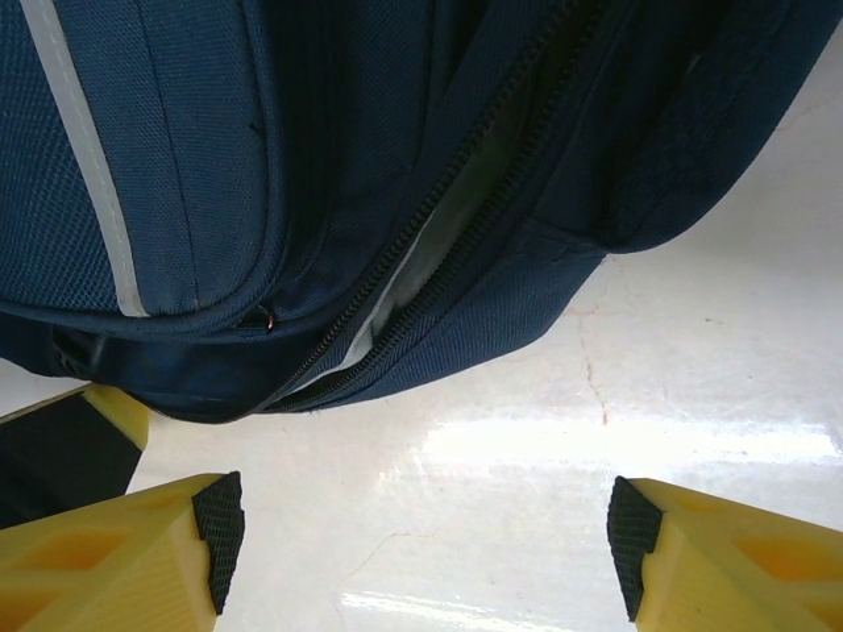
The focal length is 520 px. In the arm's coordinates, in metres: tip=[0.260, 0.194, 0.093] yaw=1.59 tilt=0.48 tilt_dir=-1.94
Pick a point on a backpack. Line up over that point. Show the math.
Backpack: pixel (277, 204)
Going straight down, the gripper lands at: (534, 359)
Gap right in the picture ≈ -0.044 m
Gap up in the picture ≈ 0.050 m
Picture right, in the arm's axes = (cos(yaw), sin(yaw)) = (cos(1.59), sin(1.59)) = (-0.019, 1.000)
Picture up, in the arm's axes = (-sin(yaw), cos(yaw)) = (-1.000, -0.019)
Move = gap right × picture right + gap up × picture up = -0.044 × (-0.019, 1.000) + 0.050 × (-1.000, -0.019) = (-0.049, -0.045) m
Goal = tip + move = (0.260, 0.194) + (-0.049, -0.045) = (0.211, 0.149) m
Length of the move = √((-0.049)² + (-0.045)²) = 0.067 m
Lined up to begin with (within 0.02 m)? 0.067 ≥ 0.02, so no
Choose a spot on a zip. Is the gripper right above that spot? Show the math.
Zip: pixel (423, 302)
Going straight down, the gripper lands at: (534, 359)
Gap right in the picture ≈ -0.011 m
Gap up in the picture ≈ 0.031 m
Picture right, in the arm's axes = (cos(yaw), sin(yaw)) = (cos(1.59), sin(1.59)) = (-0.019, 1.000)
Picture up, in the arm's axes = (-sin(yaw), cos(yaw)) = (-1.000, -0.019)
Move = gap right × picture right + gap up × picture up = -0.011 × (-0.019, 1.000) + 0.031 × (-1.000, -0.019) = (-0.031, -0.012) m
Goal = tip + move = (0.260, 0.194) + (-0.031, -0.012) = (0.229, 0.182) m
Length of the move = √((-0.031)² + (-0.012)²) = 0.033 m
Lined up (within 0.02 m)? 0.033 ≥ 0.02, so no
